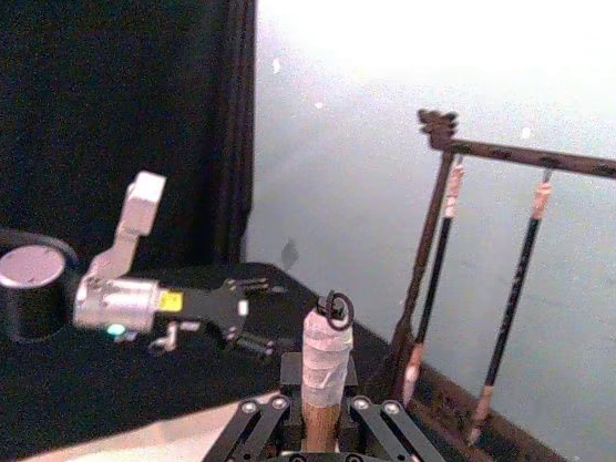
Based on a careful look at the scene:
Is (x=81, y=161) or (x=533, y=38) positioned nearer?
(x=533, y=38)

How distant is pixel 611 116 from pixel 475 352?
0.335m

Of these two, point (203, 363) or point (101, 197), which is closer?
point (203, 363)

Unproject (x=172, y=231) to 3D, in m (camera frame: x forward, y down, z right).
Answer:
(1.091, 0.000, -0.342)

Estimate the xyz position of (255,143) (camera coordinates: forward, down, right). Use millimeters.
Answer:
(1104, -223, -134)

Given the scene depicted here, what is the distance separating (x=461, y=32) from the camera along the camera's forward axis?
595 mm

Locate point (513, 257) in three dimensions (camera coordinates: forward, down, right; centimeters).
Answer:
(55.6, 3.4, 26.0)

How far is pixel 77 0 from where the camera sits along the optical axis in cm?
84.4

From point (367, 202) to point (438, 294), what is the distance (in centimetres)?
20.9

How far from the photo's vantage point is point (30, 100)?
842 mm

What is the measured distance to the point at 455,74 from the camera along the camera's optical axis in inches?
23.93

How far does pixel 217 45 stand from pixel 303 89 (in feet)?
0.908

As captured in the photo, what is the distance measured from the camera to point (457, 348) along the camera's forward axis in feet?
2.076

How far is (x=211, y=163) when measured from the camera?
110.2 cm

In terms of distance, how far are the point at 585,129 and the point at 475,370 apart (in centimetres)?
33.9

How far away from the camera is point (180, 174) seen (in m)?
1.063

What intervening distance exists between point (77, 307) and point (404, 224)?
1.584 feet

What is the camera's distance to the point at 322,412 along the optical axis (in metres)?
0.132

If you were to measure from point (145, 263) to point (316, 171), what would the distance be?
19.67 inches

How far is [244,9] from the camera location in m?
1.031

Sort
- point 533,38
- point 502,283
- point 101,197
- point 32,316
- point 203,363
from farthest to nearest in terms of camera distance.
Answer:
point 101,197 → point 203,363 → point 502,283 → point 533,38 → point 32,316

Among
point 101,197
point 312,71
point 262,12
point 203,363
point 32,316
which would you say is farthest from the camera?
point 262,12

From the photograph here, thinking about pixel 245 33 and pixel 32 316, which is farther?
pixel 245 33
